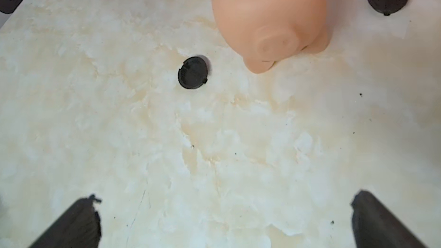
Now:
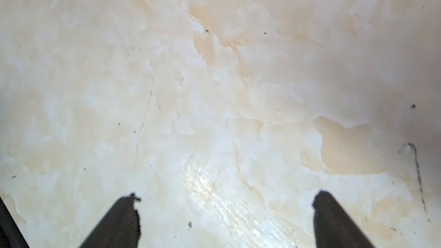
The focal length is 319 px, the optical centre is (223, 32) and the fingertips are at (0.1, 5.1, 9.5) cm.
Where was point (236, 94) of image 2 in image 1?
[211, 200]
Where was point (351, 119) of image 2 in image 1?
[291, 228]
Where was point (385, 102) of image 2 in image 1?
[314, 217]
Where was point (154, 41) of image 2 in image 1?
[151, 148]
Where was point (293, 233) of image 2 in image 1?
out of view
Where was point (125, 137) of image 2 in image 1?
[118, 230]
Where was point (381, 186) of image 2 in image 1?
out of view
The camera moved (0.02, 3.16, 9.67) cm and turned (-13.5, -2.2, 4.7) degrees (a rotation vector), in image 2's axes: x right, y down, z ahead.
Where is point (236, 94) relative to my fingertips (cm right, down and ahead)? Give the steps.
Match in image 1: (211, 200)
Lens distortion: small, but non-square pixels can throw off triangulation
Estimated depth ≈ 22.3 cm
Right of the camera ≈ 0.9 cm
Down from the camera ≈ 4.0 cm
From the fingertips = (right, down, depth) − fingertips = (0.9, 4.0, 22.3) − (0.1, 5.1, 9.5) = (0.8, -1.1, 12.8) cm
Between the fingers? no
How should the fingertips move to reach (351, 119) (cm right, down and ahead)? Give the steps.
Match in image 1: (291, 228)
Lens distortion: small
Corrected for the turn = (291, 228) rotated by (13.5, 2.2, -4.7) degrees = (308, 132)
Parallax in x = 308 − 351 = -43 px
Pixels from centre = 308 − 223 = 85 px
Depth = (focal length × move right − pixels from centre × move ahead) / parallax = (319 × 0.02 − 85 × 9.67) / (-43) = (6.38 − 821.95) / (-43) = -815.57 / (-43) = 19.0 cm
Right of the camera ≈ 7.7 cm
Down from the camera ≈ 4.8 cm
From the fingertips = (right, down, depth) − fingertips = (7.7, 4.8, 19.0) − (0.1, 5.1, 9.5) = (7.6, -0.3, 9.5) cm
Between the fingers? no
